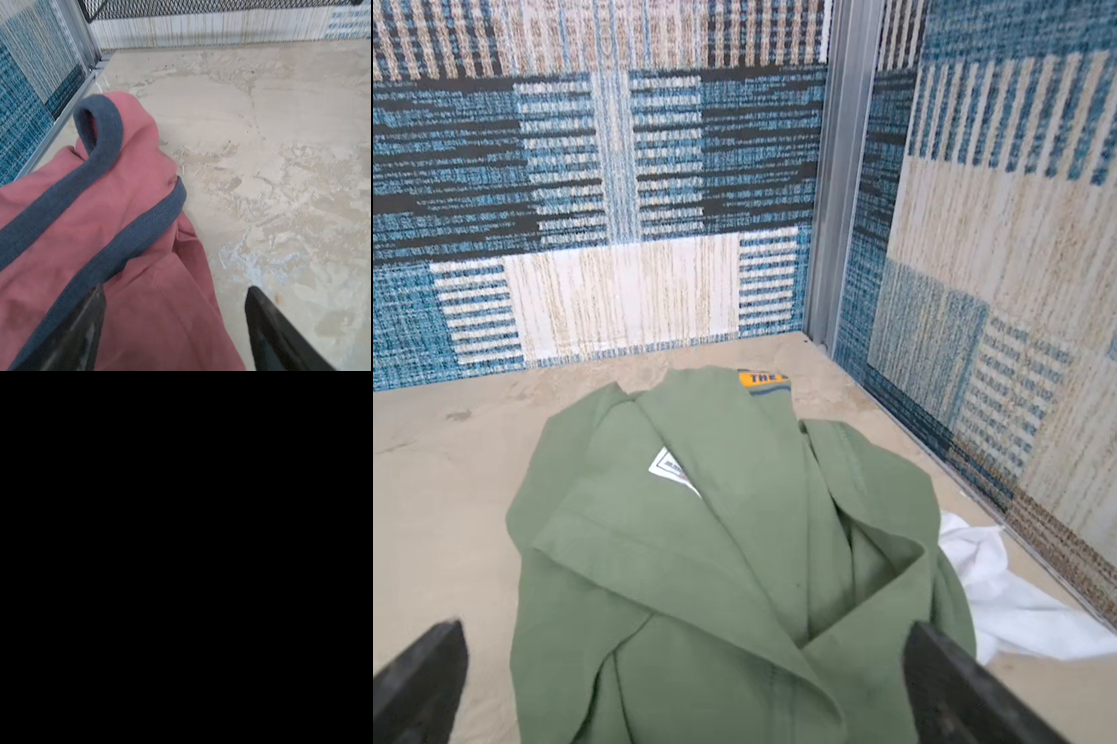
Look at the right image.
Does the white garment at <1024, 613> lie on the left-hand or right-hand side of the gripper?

right

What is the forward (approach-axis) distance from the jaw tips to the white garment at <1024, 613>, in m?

0.089 m

